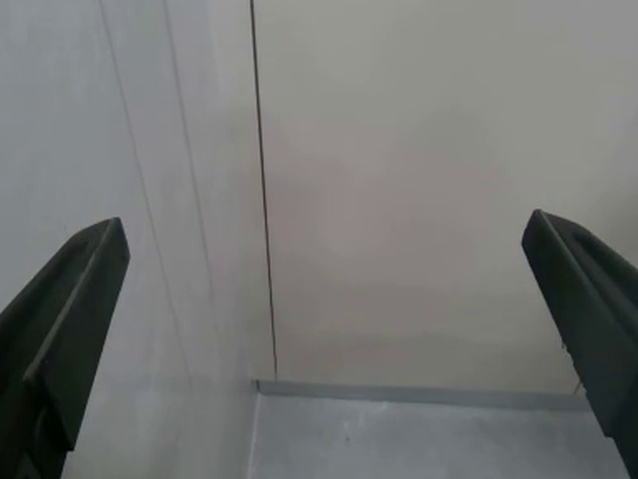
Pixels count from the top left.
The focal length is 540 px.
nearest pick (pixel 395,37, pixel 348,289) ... Pixel 395,37
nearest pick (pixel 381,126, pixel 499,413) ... Pixel 381,126
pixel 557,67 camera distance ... 44.6 centimeters
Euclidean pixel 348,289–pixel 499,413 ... 36.6 centimeters
